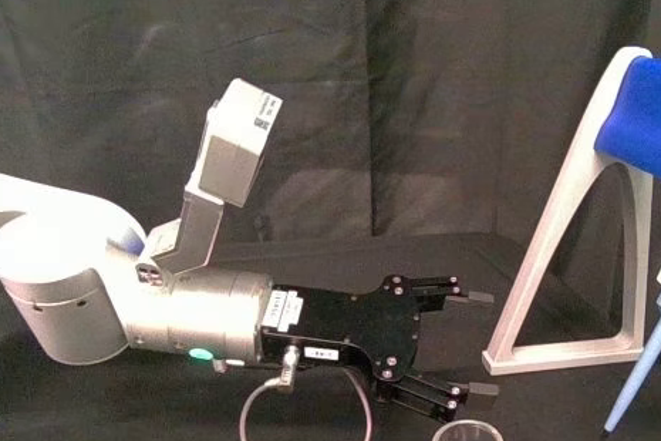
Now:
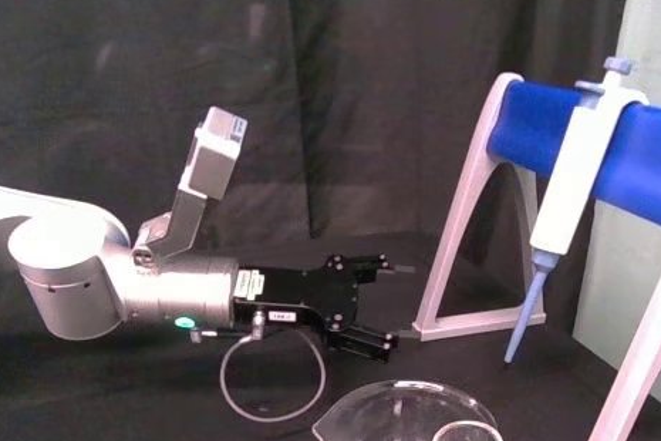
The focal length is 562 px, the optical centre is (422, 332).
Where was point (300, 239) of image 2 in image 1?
[361, 236]
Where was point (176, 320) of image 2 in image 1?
[191, 351]
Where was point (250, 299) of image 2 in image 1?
[283, 330]
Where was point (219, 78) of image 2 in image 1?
[279, 51]
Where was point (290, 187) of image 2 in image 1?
[353, 176]
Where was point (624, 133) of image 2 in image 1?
out of view
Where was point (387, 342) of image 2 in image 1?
[453, 398]
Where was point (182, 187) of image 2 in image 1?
[191, 188]
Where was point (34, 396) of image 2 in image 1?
[38, 417]
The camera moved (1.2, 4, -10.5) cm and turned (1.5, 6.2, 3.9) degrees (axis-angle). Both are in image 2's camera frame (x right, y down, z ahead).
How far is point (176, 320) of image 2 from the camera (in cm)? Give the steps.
Same point in image 1: (191, 351)
Lens distortion: small
With the camera's turn undone = (191, 351) rotated by (-1.5, -6.2, -3.9) degrees = (118, 386)
Disparity in y = 386 − 320 = 66 px
Pixels from centre = 386 − 332 = 54 px
Depth = (focal length × move down − pixels from centre × move ahead) ÷ disparity = (562 × 4 − 54 × (-10.5)) ÷ 66 = (2248 − (-567)) ÷ 66 = 2815 ÷ 66 = 42.7 cm
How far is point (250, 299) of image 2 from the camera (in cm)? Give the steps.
Same point in image 1: (283, 330)
Lens distortion: small
With the camera's turn undone = (283, 330) rotated by (-1.5, -6.2, -3.9) degrees = (217, 357)
Disparity in y = 357 − 299 = 58 px
Pixels from centre = 357 − 332 = 25 px
Depth = (focal length × move down − pixels from centre × move ahead) ÷ disparity = (562 × 4 − 25 × (-10.5)) ÷ 58 = (2248 − (-262.5)) ÷ 58 = 2510.5 ÷ 58 = 43.3 cm
